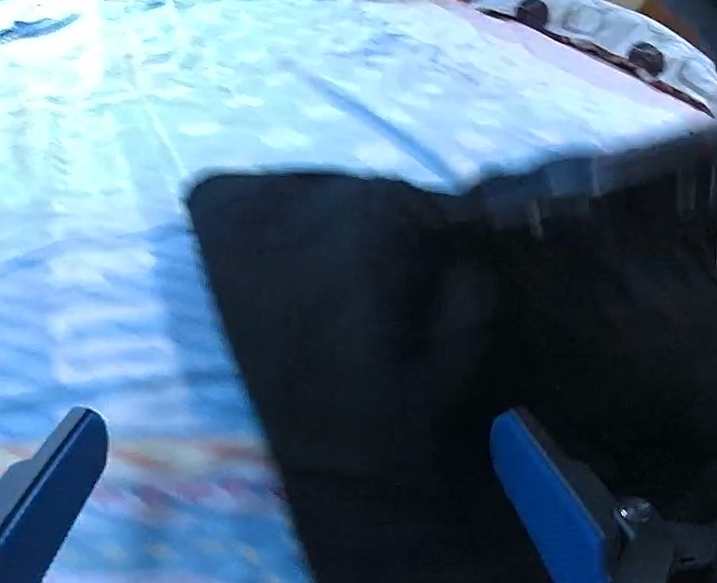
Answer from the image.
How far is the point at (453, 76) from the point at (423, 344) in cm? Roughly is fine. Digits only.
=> 39
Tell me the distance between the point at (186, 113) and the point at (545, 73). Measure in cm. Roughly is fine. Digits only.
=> 50
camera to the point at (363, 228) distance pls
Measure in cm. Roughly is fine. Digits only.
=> 16
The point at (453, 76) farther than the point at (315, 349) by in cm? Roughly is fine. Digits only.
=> 30
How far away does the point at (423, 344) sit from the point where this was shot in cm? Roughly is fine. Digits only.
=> 15
